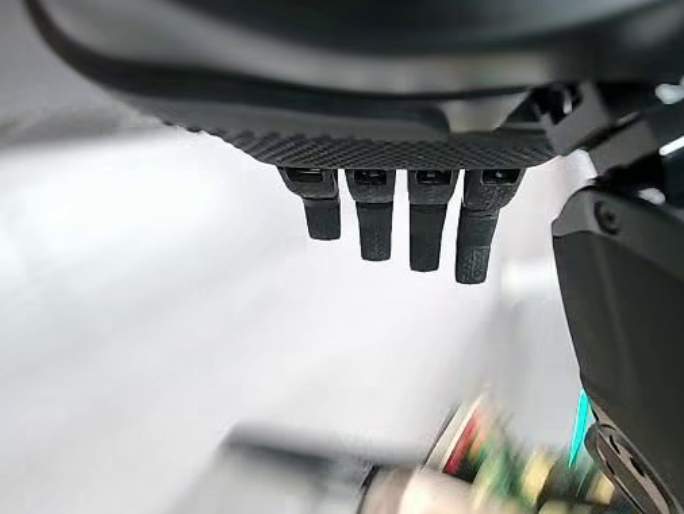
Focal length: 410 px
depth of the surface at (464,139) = 73 mm
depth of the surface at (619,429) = 71 mm
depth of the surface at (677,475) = 60 mm
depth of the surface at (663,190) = 50 mm
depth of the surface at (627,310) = 57 mm
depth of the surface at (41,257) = 576 mm
